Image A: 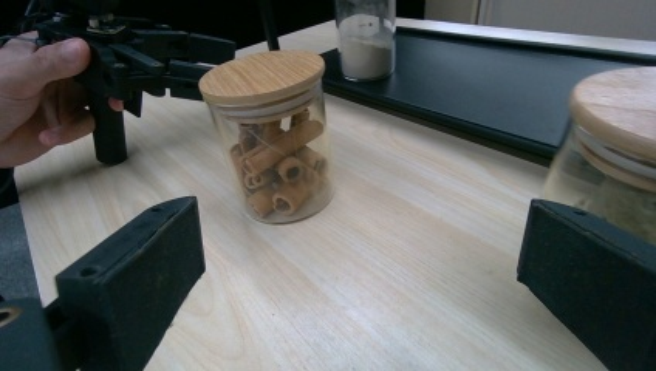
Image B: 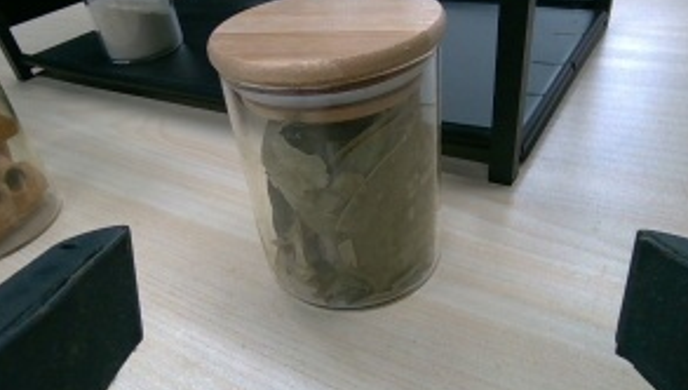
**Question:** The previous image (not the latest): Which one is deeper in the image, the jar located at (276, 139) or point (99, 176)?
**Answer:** point (99, 176)

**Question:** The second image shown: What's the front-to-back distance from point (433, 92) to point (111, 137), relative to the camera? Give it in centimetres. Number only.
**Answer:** 15.3

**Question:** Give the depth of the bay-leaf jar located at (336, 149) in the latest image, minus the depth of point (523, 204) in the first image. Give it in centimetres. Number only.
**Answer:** -5.6

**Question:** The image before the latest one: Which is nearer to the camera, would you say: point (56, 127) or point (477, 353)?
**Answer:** point (477, 353)

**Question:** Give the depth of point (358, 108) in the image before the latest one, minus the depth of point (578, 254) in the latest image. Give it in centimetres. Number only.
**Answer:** 13.6

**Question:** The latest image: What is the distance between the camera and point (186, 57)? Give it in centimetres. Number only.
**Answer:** 37.1

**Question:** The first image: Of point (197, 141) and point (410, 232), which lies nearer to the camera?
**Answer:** point (410, 232)

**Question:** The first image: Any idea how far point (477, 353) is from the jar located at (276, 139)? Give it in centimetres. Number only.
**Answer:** 13.6

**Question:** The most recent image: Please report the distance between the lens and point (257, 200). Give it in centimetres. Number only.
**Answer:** 16.4

